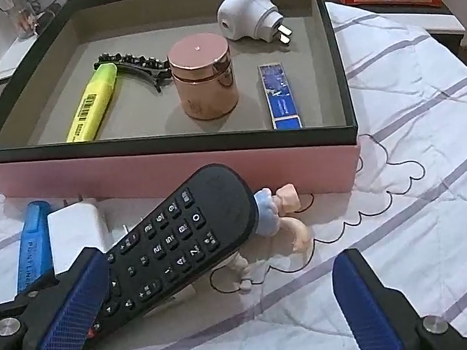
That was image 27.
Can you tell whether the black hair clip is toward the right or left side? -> left
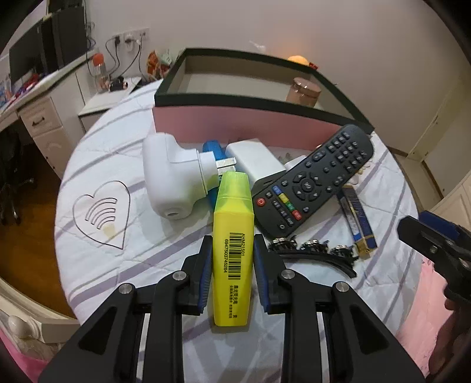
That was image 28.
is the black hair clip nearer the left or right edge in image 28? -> right
